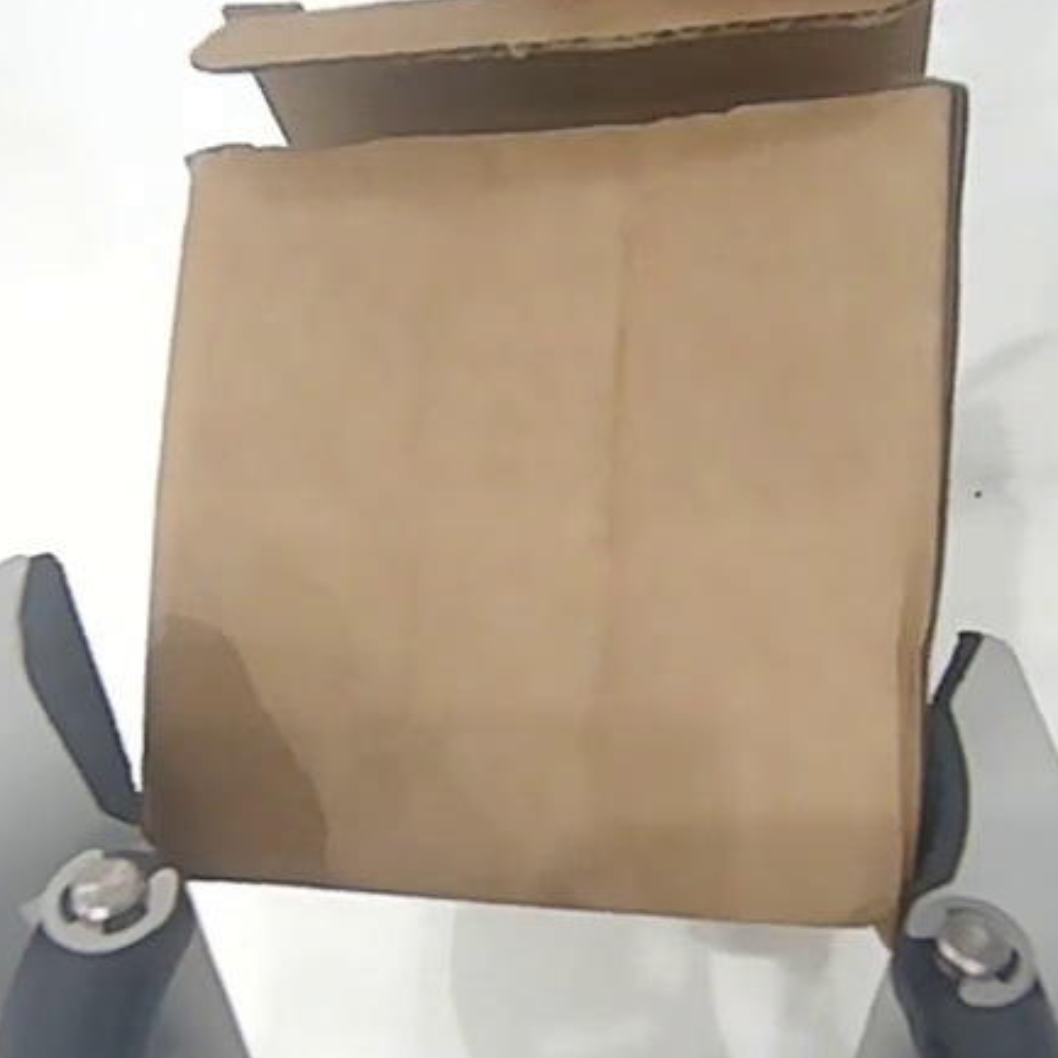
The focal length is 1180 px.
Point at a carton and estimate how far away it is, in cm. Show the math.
Location: (553, 494)
Endpoints: (168, 381), (946, 434)
Span in pixels = sqrt((946 - 168)^2 + (434 - 381)^2) = 780 px
Actual span ≈ 8.0 cm
Depth = focal length * actual span / span in pixels = 1180 * 8.0 / 780 = 12.1 cm
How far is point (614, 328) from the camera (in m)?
0.11
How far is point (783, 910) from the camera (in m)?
0.11
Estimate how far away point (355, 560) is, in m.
0.12
